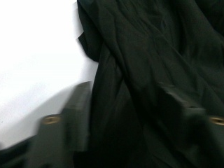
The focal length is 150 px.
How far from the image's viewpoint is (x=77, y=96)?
80 millimetres

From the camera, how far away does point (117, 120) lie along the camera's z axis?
88mm

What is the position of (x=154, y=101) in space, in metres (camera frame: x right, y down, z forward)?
(0.026, 0.011, 0.095)

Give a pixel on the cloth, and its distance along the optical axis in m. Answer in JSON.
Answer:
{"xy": [173, 52], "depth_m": 0.107}

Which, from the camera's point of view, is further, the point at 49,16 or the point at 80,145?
the point at 49,16

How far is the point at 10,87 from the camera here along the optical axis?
10.2cm

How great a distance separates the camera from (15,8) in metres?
0.123

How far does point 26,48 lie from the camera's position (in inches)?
4.53

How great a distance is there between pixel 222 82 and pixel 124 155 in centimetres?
10.4

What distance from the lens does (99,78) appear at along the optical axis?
94 mm

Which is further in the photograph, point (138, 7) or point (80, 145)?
point (138, 7)

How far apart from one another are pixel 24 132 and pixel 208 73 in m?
0.146

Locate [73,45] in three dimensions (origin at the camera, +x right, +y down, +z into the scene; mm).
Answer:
(-31, -31, 123)

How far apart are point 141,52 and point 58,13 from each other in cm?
8.5

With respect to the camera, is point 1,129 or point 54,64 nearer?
point 1,129

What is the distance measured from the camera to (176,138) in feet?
0.249

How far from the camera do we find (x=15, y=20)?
0.395 ft
